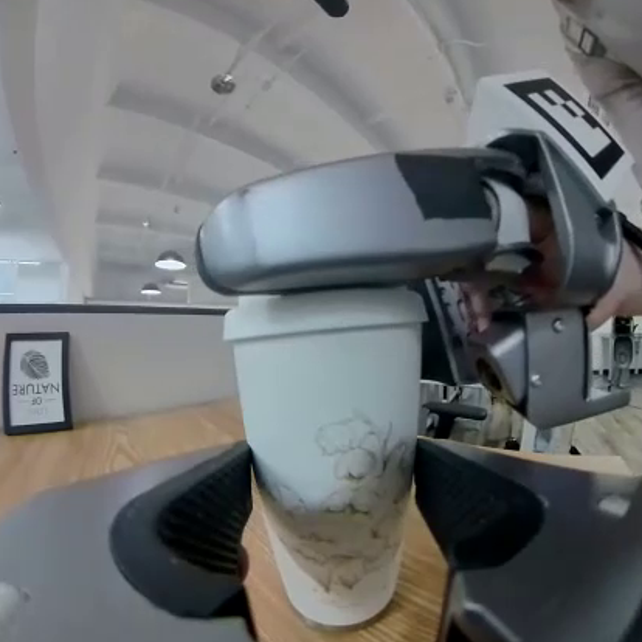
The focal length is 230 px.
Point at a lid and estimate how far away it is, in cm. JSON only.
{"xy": [334, 310], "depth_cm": 6.2}
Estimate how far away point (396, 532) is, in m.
0.08
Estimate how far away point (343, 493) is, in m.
0.07
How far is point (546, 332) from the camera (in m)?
0.07
